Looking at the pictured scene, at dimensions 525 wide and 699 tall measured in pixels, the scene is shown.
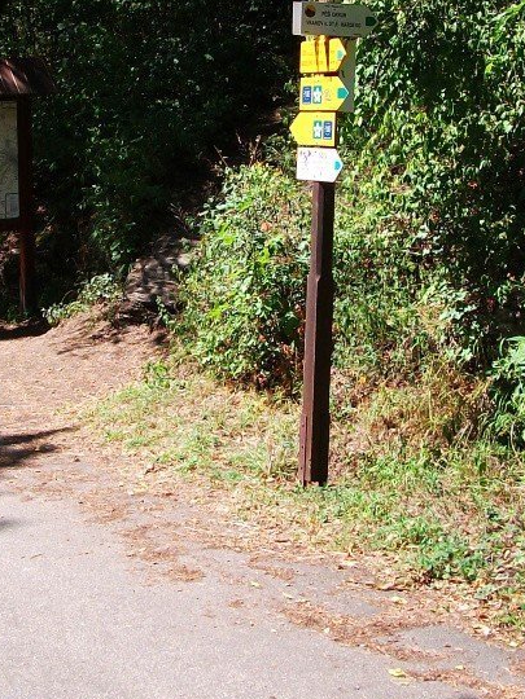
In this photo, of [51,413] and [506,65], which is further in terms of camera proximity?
[51,413]

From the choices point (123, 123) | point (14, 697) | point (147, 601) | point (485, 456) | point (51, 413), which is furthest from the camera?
point (123, 123)

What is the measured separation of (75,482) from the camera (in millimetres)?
7557

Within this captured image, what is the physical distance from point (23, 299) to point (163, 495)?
6.11 meters

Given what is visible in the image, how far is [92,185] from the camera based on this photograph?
42.5ft

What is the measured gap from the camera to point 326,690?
186 inches

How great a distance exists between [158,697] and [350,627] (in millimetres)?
1007

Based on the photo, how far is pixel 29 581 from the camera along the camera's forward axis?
19.3ft

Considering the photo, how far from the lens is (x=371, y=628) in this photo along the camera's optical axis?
532 centimetres

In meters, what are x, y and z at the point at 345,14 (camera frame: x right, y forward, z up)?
(0.45, 6.58, 1.81)

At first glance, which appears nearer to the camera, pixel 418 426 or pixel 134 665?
pixel 134 665

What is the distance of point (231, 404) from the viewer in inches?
340

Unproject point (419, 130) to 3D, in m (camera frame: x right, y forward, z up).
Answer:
(0.95, 7.47, 1.33)

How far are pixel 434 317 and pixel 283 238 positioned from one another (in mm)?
1407

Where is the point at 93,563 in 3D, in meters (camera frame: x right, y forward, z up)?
(-0.82, 6.12, -1.04)

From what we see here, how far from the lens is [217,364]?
358 inches

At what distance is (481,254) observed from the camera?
7.54m

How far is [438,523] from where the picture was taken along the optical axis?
622 centimetres

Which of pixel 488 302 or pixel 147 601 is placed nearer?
pixel 147 601

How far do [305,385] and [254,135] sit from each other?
19.8 ft

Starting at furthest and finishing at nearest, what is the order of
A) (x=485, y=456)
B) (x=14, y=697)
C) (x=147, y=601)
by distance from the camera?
(x=485, y=456)
(x=147, y=601)
(x=14, y=697)

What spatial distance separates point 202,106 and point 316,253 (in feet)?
20.7

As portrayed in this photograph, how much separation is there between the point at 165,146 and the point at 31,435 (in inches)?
181
